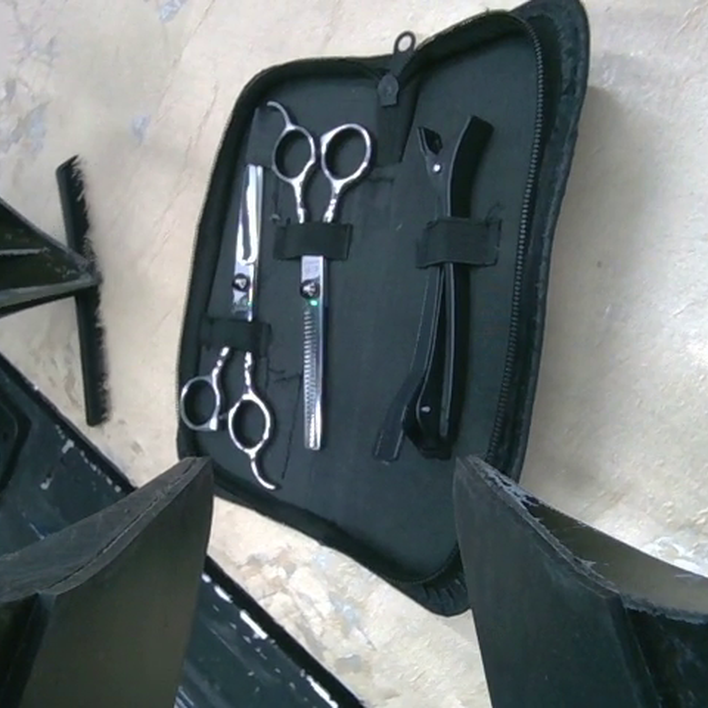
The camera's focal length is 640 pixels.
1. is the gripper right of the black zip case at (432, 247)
No.
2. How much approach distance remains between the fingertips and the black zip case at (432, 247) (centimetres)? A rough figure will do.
~11 cm.
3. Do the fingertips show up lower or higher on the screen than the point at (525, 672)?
Higher.
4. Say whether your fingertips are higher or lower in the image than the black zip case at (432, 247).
Lower.
